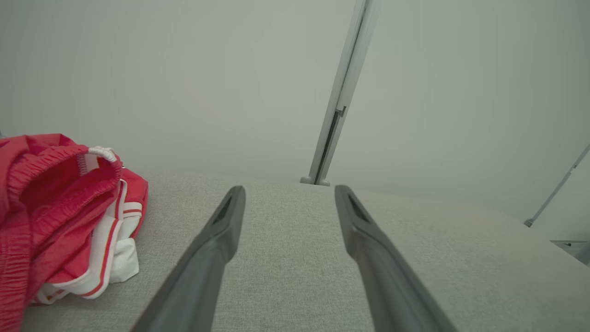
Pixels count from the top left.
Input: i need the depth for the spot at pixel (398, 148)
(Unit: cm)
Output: About 80.7 centimeters.
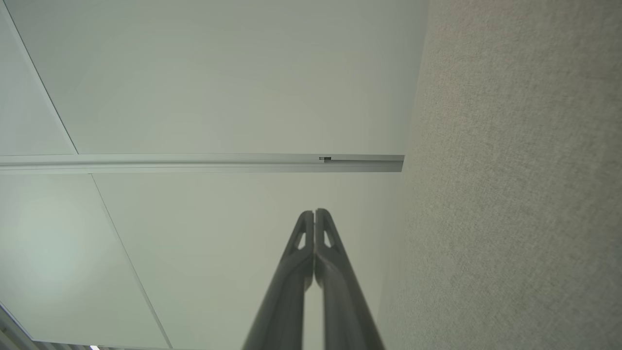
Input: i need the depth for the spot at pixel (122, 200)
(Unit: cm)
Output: About 79.4 centimeters.
